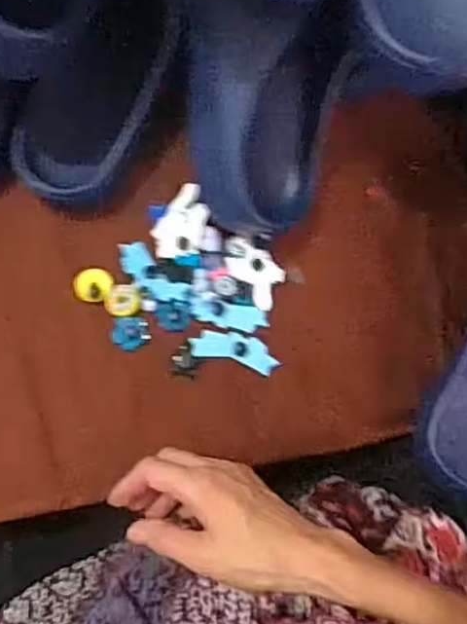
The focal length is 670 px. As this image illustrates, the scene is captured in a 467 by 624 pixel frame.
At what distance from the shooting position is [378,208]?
1.714 feet

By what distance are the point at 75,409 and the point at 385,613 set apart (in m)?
0.25

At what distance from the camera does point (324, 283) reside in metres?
0.52

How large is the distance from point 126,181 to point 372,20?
0.739ft

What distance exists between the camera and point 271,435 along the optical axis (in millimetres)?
496

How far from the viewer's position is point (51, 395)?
1.593ft

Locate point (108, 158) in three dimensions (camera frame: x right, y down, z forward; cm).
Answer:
(-9.1, -11.1, 48.3)

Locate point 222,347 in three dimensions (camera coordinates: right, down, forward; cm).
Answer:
(-0.9, 2.6, 50.1)

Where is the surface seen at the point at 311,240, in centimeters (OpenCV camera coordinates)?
(5.9, -5.4, 51.7)

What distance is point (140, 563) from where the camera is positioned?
21.84 inches

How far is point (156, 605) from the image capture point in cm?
48.7

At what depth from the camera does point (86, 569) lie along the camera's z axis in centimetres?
55.9

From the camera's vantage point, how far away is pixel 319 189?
515 mm

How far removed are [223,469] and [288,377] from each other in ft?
0.35

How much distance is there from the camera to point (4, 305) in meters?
0.50

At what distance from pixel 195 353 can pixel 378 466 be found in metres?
0.23

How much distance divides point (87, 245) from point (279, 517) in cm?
24.6

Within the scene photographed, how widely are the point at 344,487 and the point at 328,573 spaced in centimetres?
18.5
